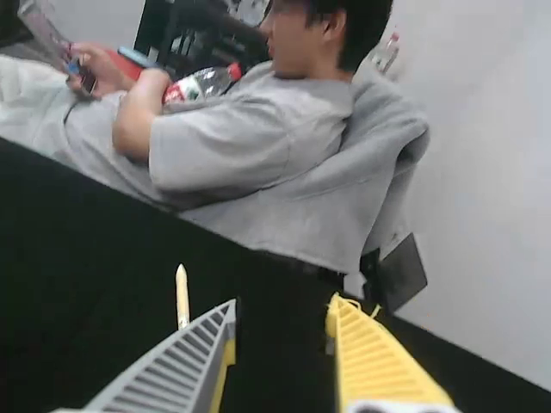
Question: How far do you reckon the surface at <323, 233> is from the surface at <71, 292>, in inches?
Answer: about 13.9 in

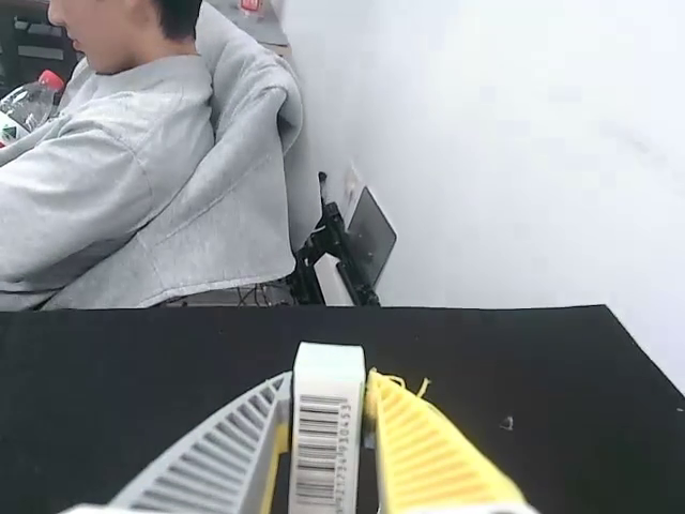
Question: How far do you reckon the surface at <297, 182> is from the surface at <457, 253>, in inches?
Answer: about 16.3 in

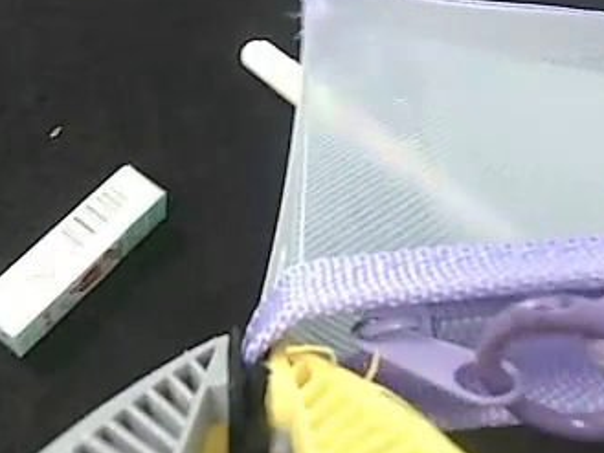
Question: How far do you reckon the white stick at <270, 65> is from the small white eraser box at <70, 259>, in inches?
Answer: about 3.9 in

